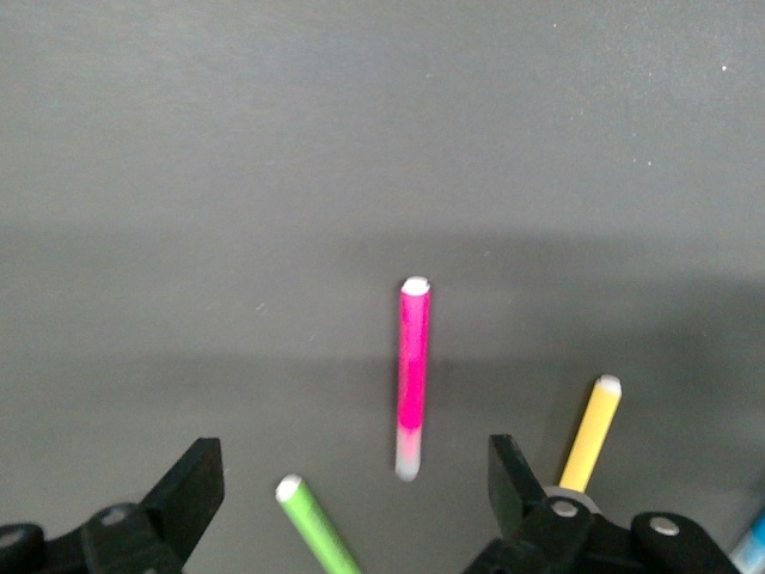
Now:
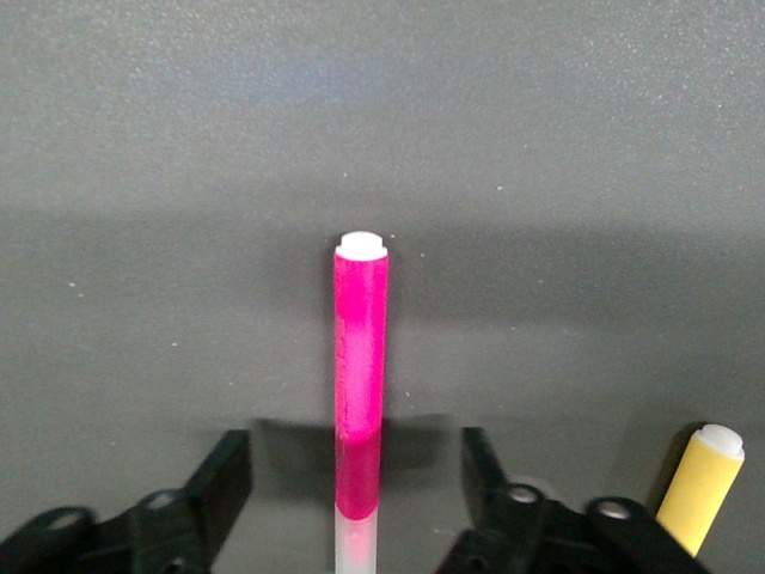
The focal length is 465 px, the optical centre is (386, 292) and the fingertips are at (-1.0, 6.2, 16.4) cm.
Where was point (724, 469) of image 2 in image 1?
[610, 400]
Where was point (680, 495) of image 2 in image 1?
[588, 419]
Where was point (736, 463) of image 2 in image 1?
[617, 399]
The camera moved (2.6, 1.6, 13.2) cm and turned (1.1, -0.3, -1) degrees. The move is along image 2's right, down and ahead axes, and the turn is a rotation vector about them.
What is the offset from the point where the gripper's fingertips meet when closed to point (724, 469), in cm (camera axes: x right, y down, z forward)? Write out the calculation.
In image 1: (610, 400)
Lens distortion: small
With the camera's turn undone = (610, 400) rotated by (-1.1, 0.3, 1) degrees = (612, 414)
Parallax in x = 612 - 724 = -112 px
Pixels from centre = 612 - 386 = 226 px
Depth = (focal length · move right - pixels from centre · move ahead) / parallax = (465 · 2.6 - 226 · 13.2) / (-112) = (1209 - 2983.2) / (-112) = -1774.2 / (-112) = 15.8 cm
Right of the camera ≈ 11.7 cm
Down from the camera ≈ 6.1 cm
Offset = (right, down, depth) - fingertips = (11.7, 6.1, 15.8) - (-1.0, 6.2, 16.4) = (12.7, -0.1, -0.6) cm
Would closing now pinch that exact spot? no
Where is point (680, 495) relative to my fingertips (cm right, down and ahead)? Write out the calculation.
In image 1: (588, 419)
Lens distortion: small
With the camera's turn undone = (588, 419) rotated by (-1.1, 0.3, 1) degrees = (590, 433)
Parallax in x = 590 - 680 = -90 px
Pixels from centre = 590 - 386 = 204 px
Depth = (focal length · move right - pixels from centre · move ahead) / parallax = (465 · 2.6 - 204 · 13.2) / (-90) = (1209 - 2692.8) / (-90) = -1483.8 / (-90) = 16.5 cm
Right of the camera ≈ 10.6 cm
Down from the camera ≈ 7.3 cm
Offset = (right, down, depth) - fingertips = (10.6, 7.3, 16.5) - (-1.0, 6.2, 16.4) = (11.6, 1.1, 0.1) cm
Would closing now pinch that exact spot? no
